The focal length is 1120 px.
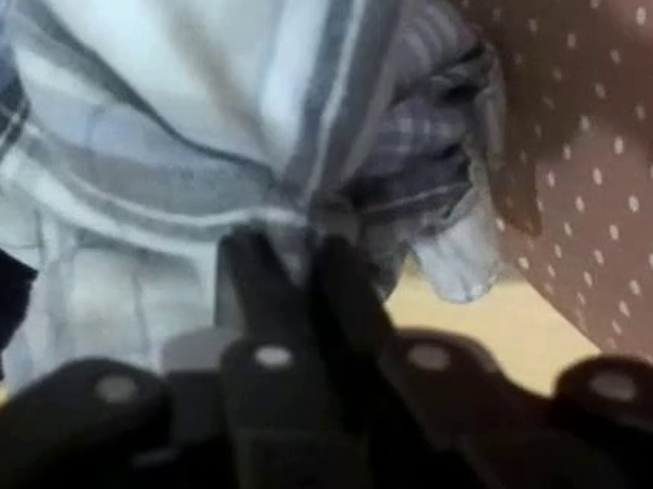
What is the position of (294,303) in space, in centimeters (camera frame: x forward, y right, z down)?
(14.8, -0.5, 0.8)

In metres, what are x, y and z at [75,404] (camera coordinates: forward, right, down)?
(0.115, -0.026, 0.017)

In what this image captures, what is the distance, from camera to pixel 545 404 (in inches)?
5.09

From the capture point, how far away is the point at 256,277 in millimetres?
152

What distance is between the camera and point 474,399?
12.5 cm

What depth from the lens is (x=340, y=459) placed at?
4.10 inches

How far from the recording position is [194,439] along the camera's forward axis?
0.112 m

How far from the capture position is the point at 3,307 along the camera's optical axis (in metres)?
0.400

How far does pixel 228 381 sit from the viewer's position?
12.4cm

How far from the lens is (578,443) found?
0.111 metres

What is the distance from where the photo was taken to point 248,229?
167 mm

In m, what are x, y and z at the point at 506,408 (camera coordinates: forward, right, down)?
(0.123, 0.018, 0.017)
